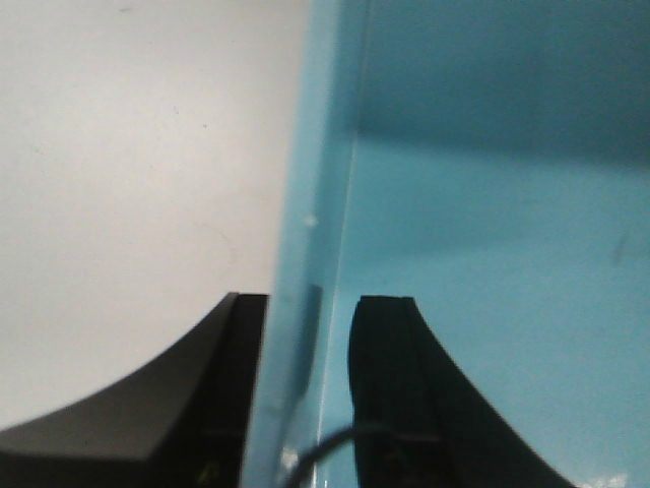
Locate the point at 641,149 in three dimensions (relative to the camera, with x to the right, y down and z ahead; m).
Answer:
(0.117, -0.026, 0.179)

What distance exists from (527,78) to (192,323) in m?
0.165

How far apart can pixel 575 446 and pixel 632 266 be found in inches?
2.76

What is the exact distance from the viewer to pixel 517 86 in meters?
0.183

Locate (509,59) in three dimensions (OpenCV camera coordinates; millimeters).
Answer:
(71, -59, 183)

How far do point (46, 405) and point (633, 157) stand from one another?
0.257 meters

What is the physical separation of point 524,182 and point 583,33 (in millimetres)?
57

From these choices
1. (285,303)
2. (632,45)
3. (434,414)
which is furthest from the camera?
(632,45)

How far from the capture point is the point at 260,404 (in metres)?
0.079

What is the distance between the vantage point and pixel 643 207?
0.591 ft

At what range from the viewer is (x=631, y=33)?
17.6 cm

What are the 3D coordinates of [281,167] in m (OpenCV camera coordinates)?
(-0.013, -0.023, 0.211)

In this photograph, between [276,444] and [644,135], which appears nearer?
[276,444]

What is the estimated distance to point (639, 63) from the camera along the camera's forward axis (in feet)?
0.581

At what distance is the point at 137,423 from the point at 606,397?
182 millimetres

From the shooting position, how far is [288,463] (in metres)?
0.077

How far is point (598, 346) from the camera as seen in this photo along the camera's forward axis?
0.601ft

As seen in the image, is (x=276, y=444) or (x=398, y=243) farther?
(x=398, y=243)

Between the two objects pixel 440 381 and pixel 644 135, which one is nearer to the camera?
pixel 440 381

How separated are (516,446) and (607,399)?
147 mm

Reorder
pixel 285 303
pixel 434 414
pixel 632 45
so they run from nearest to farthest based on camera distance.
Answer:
pixel 434 414 < pixel 285 303 < pixel 632 45

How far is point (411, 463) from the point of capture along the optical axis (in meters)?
0.066

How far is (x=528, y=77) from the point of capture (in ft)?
0.598
